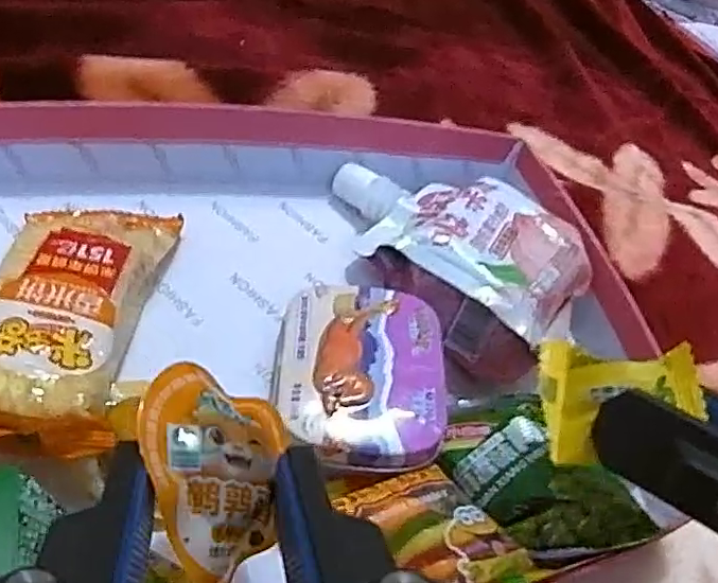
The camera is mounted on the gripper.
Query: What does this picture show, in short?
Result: It shows a gripper over an open box of colourful packaged goods resting on a patterned red cloth.
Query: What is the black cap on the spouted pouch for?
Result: The cap is white, not black; it closes the spout.
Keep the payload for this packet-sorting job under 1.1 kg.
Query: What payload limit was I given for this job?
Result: Under 1.1 kg.
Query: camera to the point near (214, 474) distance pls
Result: about 111 mm
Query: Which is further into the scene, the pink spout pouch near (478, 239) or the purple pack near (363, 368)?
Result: the pink spout pouch
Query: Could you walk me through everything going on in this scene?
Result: A shallow box with a pinkish-red rim and a pale printed lining holds an assortment of colourful packets, including a pouch with a white cap and a rounded purple and cream pack. Dark gripper parts reach in from the bottom, near an orange packet with a cartoon face. The box sits on a deep red fabric with a tan pattern.
